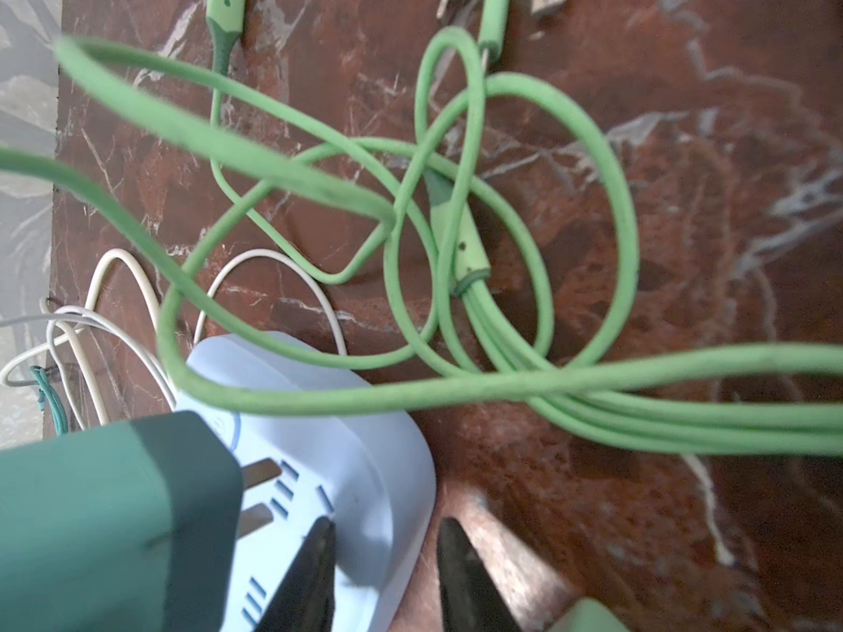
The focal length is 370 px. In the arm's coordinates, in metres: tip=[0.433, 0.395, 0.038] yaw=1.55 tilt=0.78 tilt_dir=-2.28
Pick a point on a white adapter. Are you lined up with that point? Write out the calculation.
White adapter: pixel (358, 472)
Where the gripper would land if it went straight down: (379, 533)
Gap right in the image ≈ -0.003 m
Gap up in the image ≈ 0.016 m
Image right, in the arm's axes = (cos(yaw), sin(yaw)) = (cos(1.55), sin(1.55)) = (0.021, 1.000)
Image up, in the arm's axes = (-sin(yaw), cos(yaw)) = (-1.000, 0.021)
Move = gap right * image right + gap up * image up = -0.003 * (0.021, 1.000) + 0.016 * (-1.000, 0.021) = (-0.016, -0.003) m
Target = tip + move = (0.433, 0.395) + (-0.016, -0.003) = (0.417, 0.392) m
Length of the move = sqrt((-0.016)^2 + (-0.003)^2) = 0.016 m
Lined up (within 0.02 m)? 0.016 < 0.02, so yes
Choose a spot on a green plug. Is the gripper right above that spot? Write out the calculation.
Green plug: pixel (221, 34)
Where the gripper would land if it went straight down: (379, 533)
Gap right in the image ≈ -0.096 m
Gap up in the image ≈ 0.170 m
Image right, in the arm's axes = (cos(yaw), sin(yaw)) = (cos(1.55), sin(1.55)) = (0.021, 1.000)
Image up, in the arm's axes = (-sin(yaw), cos(yaw)) = (-1.000, 0.021)
Move = gap right * image right + gap up * image up = -0.096 * (0.021, 1.000) + 0.170 * (-1.000, 0.021) = (-0.172, -0.092) m
Target = tip + move = (0.433, 0.395) + (-0.172, -0.092) = (0.261, 0.303) m
Length of the move = sqrt((-0.172)^2 + (-0.092)^2) = 0.195 m
Lined up (within 0.02 m)? 0.195 >= 0.02, so no
